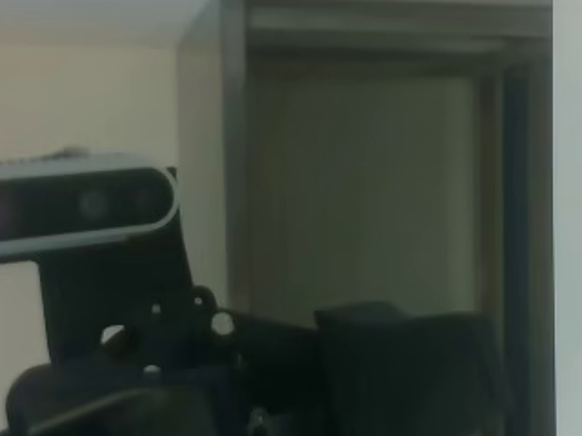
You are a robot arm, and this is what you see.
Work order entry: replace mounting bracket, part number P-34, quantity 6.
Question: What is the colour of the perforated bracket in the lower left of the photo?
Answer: Black

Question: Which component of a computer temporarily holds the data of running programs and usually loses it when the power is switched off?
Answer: Random-access memory (RAM)

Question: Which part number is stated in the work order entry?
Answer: The part number stated in the work order entry is P-34.

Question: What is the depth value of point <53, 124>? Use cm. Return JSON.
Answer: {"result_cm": 81.9}

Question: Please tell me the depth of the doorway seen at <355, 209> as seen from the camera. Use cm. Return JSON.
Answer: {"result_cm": 83.3}

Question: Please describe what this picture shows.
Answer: The picture shows a slightly blurred view of dark mechanical parts and a rounded device with a row of lenses, in front of a pale wall and a grey-framed opening.

